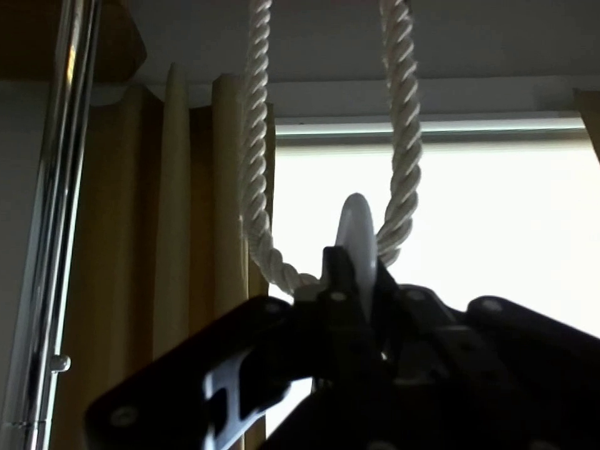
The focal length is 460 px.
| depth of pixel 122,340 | 94.3 cm |
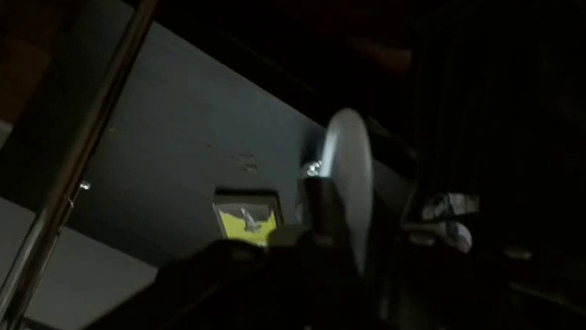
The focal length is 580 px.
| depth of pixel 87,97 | 74.3 cm |
